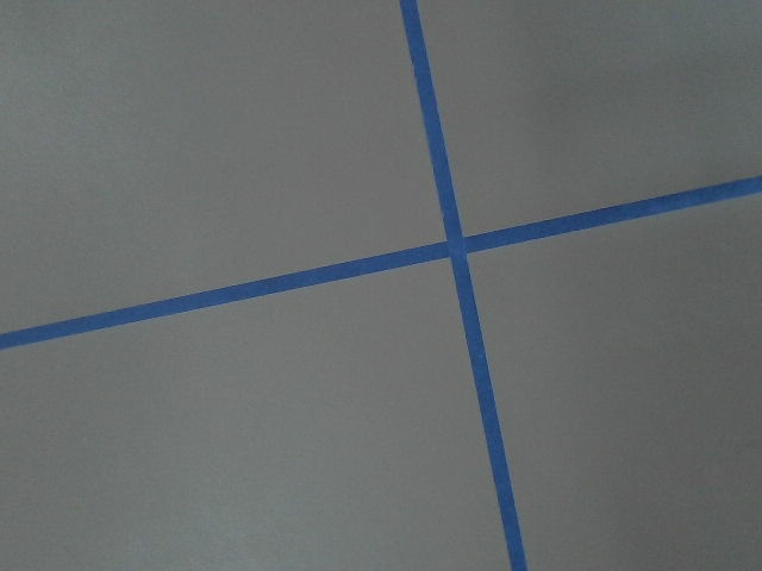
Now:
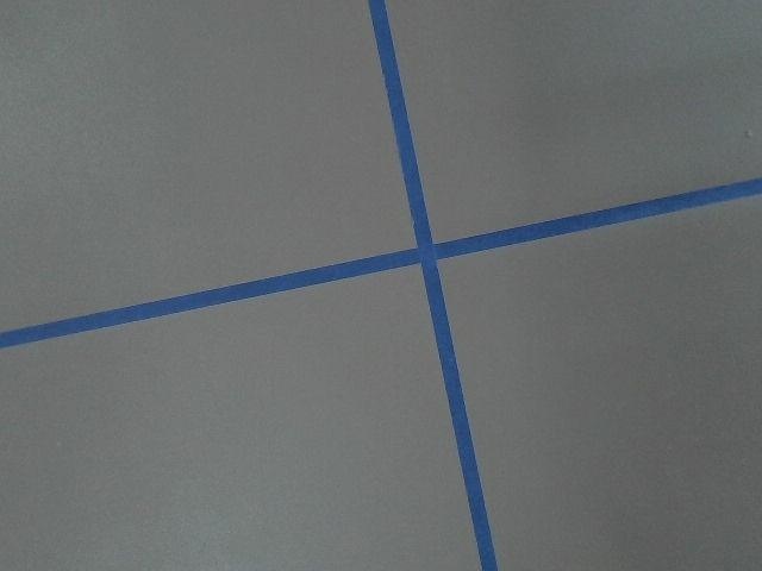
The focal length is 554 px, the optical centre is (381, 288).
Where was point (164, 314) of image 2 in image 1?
[189, 309]
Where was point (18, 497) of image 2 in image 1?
[43, 493]
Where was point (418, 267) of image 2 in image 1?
[447, 261]
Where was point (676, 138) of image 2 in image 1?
[716, 127]
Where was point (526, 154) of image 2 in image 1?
[560, 144]
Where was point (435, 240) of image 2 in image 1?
[465, 233]
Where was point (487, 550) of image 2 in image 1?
[517, 550]
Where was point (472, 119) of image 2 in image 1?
[503, 108]
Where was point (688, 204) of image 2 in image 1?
[728, 195]
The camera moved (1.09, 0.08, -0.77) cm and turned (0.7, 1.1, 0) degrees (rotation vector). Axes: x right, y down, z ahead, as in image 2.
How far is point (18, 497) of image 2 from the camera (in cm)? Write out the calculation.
Match in image 1: (43, 493)
Lens distortion: small
With the camera's turn undone = (43, 493) rotated by (-0.7, -1.1, 0) degrees = (27, 503)
Disparity in x = 27 - 18 = 9 px, too small to triangulate
Depth by eye ≈ 36.5 cm
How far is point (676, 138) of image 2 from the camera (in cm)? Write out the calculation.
Match in image 1: (716, 127)
Lens distortion: small
With the camera's turn undone = (716, 127) rotated by (-0.7, -1.1, 0) degrees = (701, 136)
Disparity in x = 701 - 676 = 25 px
Pixels from centre = 701 - 381 = 320 px
Depth = (focal length × move right - pixels from centre × move ahead) / disparity = (554 × 1.09 - 320 × (-0.77)) / 25 = (603.86 - (-246.4)) / 25 = 850.26 / 25 = 34.0 cm
